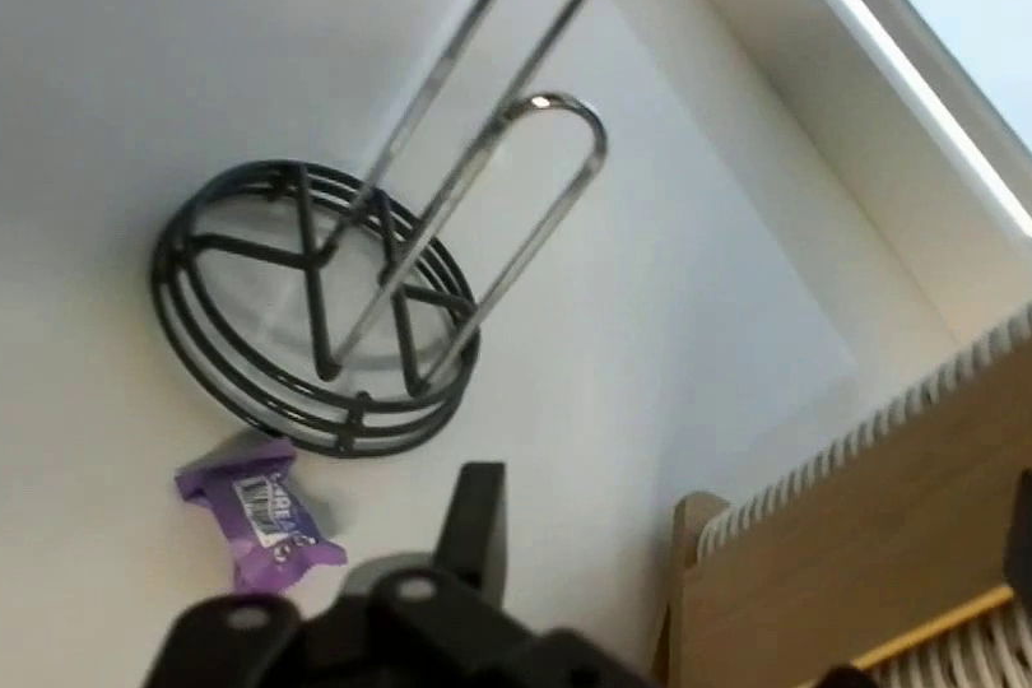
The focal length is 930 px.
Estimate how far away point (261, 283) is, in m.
0.476
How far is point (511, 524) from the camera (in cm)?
48.7
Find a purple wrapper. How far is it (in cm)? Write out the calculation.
Location: (236, 484)
Edge pixels: (227, 451), (292, 584)
Size in pixels = sqrt((292 - 227)^2 + (584 - 451)^2) = 148 px
Real size: about 6.5 cm
Distance from the camera = focal length * real size / size in pixels = 930 * 6.5 / 148 = 40.8 cm
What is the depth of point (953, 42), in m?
1.027
